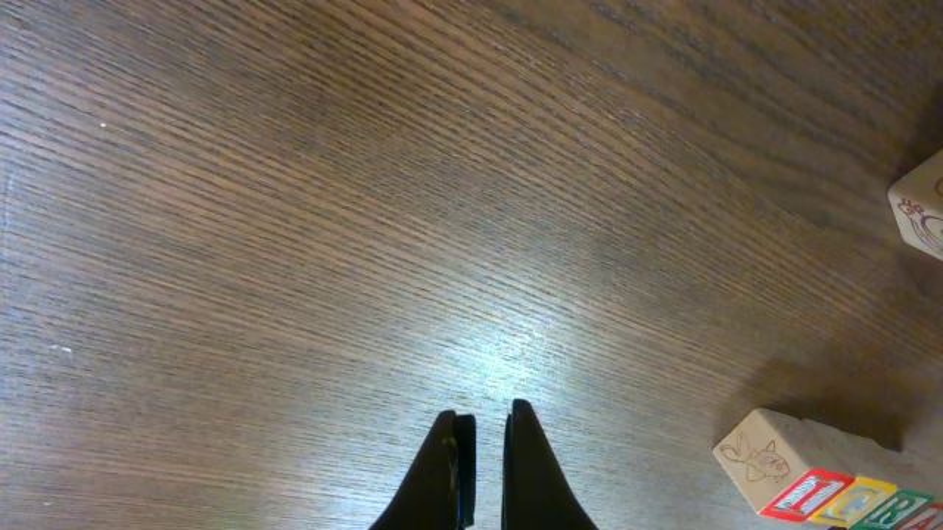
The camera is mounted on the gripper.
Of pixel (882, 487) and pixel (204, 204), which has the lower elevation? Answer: pixel (204, 204)
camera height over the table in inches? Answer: 4.5
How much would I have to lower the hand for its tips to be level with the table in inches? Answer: 2.1
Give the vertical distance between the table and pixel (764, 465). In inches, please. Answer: 0.8
